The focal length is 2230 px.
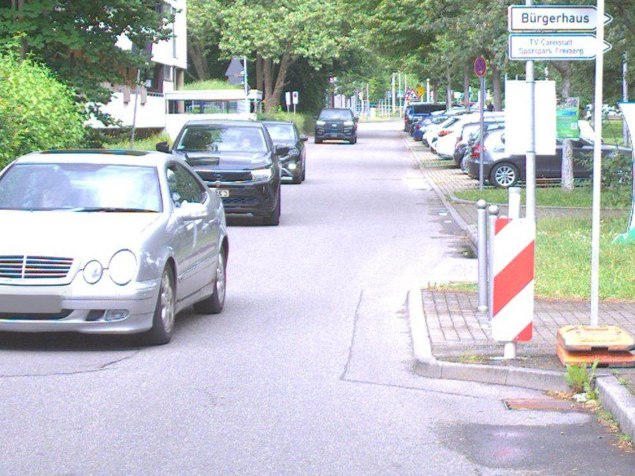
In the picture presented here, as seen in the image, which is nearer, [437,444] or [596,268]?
[437,444]

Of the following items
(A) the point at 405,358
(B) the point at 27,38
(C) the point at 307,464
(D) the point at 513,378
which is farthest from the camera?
(B) the point at 27,38

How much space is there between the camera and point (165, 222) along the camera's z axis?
16499mm

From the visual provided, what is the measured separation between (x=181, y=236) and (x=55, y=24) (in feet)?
70.3

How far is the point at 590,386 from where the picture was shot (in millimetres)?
12648

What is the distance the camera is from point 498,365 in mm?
13363

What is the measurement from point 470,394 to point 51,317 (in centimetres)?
372

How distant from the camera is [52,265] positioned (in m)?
15.4

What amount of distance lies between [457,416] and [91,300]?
13.8ft

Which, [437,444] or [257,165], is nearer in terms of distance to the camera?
[437,444]

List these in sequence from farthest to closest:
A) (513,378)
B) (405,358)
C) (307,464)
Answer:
(405,358)
(513,378)
(307,464)

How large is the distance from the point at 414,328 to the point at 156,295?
2539 mm

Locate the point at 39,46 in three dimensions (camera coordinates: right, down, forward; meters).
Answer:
(-4.58, -3.14, 36.96)

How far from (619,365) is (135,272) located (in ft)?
13.1

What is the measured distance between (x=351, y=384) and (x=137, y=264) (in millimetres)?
2588

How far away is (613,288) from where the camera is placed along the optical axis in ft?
66.9

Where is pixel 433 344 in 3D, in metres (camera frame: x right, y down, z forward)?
(0.82, 0.74, 15.65)

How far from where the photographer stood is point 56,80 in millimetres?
33427

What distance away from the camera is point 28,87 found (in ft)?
101

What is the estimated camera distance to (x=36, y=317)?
15.6 metres

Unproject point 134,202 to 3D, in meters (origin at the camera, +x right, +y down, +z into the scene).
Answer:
(-1.53, -0.30, 18.77)

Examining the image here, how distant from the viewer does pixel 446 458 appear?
34.7 feet

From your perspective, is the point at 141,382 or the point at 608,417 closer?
the point at 608,417
